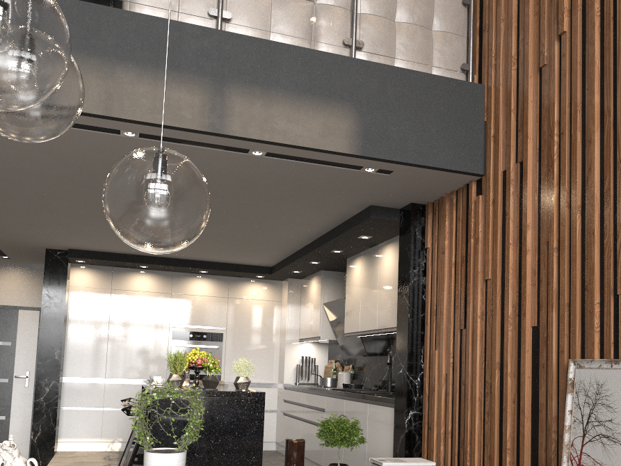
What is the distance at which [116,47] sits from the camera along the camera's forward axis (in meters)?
3.45

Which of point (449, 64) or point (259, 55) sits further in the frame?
point (449, 64)

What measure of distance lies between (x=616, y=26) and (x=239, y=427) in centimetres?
367

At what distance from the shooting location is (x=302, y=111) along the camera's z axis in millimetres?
3700

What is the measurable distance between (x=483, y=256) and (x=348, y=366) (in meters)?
3.54

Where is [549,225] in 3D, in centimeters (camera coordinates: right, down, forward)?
(128, -4, 328)

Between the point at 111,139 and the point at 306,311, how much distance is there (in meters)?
4.51

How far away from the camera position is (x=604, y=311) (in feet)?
9.28

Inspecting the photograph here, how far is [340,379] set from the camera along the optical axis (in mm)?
7045

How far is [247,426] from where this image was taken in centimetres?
477

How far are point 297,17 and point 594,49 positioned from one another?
1.71 meters

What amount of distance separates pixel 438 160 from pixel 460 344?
122 cm

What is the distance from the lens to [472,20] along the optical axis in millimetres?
4282

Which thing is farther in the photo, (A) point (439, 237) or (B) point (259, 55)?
(A) point (439, 237)

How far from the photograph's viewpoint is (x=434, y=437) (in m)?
4.12

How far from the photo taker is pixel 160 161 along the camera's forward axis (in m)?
1.33

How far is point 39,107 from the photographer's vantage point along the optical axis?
4.28ft

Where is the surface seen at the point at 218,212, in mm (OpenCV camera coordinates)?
(-777, -167, 5249)

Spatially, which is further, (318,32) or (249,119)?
(318,32)

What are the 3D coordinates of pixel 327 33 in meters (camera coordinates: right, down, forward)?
(0.10, -1.21, 3.94)

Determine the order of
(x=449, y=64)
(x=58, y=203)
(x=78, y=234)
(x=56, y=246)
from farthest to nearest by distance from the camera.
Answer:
1. (x=56, y=246)
2. (x=78, y=234)
3. (x=58, y=203)
4. (x=449, y=64)

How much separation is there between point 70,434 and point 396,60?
5.84 metres

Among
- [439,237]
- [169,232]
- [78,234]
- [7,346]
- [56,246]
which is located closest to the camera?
[169,232]
